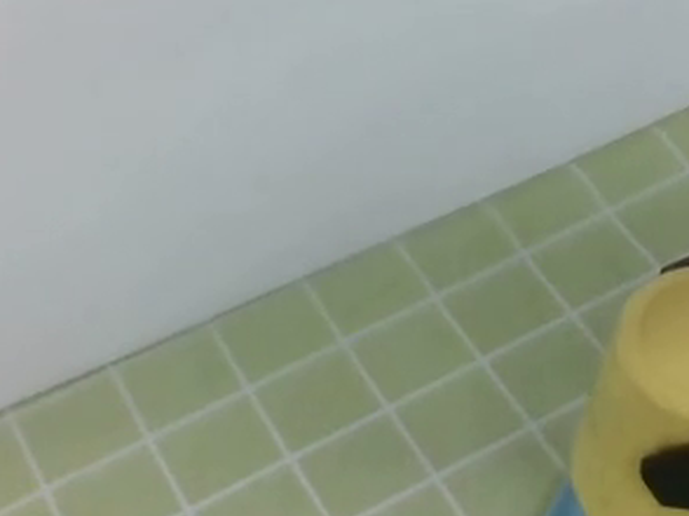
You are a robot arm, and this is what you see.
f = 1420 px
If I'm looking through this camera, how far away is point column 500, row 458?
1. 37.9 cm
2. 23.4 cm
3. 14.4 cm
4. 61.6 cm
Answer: 4. 61.6 cm
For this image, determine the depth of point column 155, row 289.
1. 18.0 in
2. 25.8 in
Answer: 2. 25.8 in
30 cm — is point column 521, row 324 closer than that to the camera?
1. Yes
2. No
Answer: 2. No
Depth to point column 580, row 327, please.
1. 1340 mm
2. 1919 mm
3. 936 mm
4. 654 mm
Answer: 4. 654 mm
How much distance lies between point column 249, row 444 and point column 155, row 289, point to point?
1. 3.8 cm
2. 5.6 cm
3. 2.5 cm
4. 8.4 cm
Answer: 4. 8.4 cm
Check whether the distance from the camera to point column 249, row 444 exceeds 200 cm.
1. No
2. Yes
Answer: 1. No
